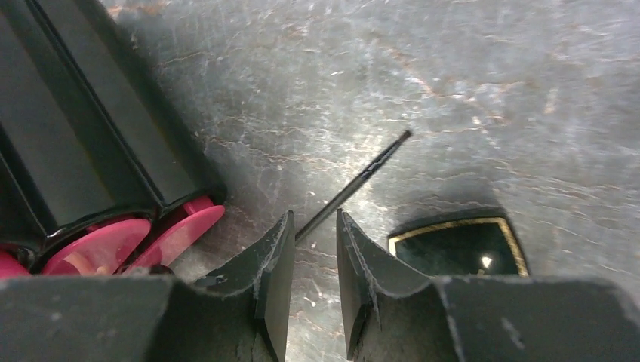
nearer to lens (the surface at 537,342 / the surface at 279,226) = the surface at 537,342
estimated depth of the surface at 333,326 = 0.227 m
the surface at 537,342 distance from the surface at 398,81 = 0.173 m
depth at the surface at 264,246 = 0.100 m
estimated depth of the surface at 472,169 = 0.175 m
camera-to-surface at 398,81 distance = 0.186 m
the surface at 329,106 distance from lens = 0.206 m
